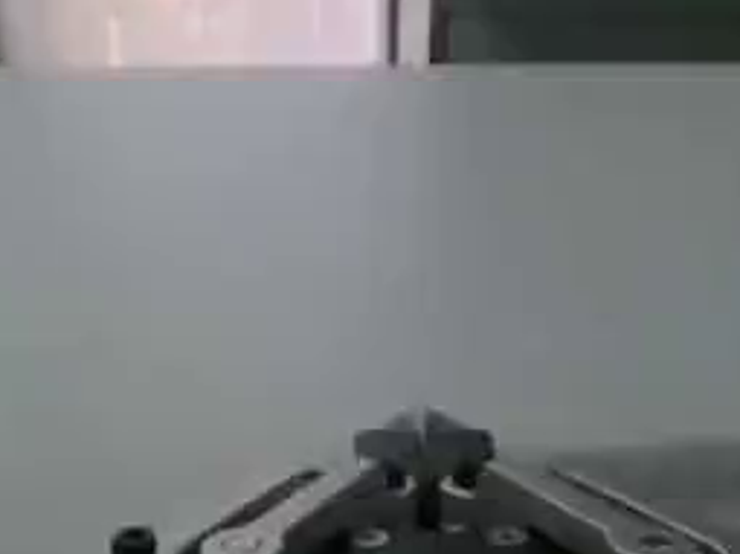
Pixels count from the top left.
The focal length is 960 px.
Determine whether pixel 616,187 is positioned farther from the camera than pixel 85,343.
Yep
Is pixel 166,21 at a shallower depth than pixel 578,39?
Nope
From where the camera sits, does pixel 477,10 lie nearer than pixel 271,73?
Nope
